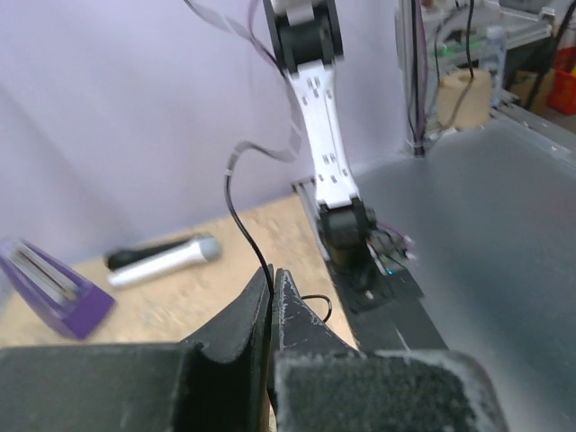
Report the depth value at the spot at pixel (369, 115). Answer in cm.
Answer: 76.7 cm.
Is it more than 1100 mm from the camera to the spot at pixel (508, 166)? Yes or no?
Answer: No.
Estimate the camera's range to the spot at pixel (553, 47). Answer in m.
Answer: 1.457 m.
